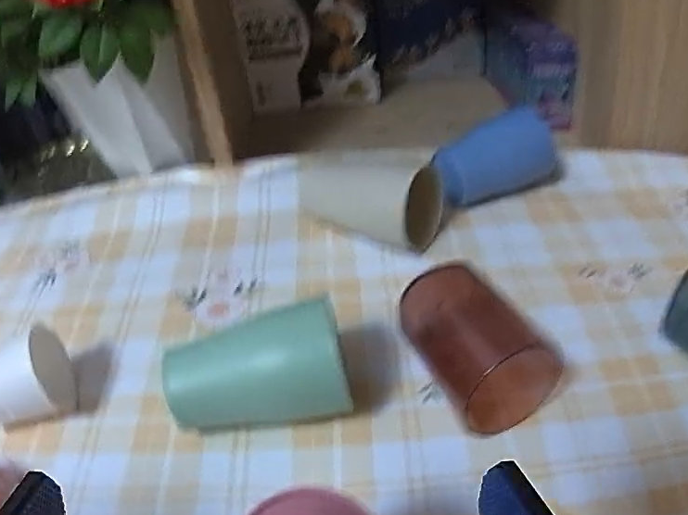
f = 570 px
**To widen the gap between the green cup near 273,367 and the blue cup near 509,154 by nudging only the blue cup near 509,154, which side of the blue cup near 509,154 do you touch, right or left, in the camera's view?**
Left.

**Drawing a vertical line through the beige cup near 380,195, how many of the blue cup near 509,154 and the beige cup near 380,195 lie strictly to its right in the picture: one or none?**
One.

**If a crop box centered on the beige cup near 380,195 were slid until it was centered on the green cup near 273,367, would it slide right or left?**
Left.

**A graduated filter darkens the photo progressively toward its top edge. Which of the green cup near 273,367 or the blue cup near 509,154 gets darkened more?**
The blue cup.

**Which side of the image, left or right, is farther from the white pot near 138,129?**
Right.

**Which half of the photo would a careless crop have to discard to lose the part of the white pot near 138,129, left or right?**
Left.

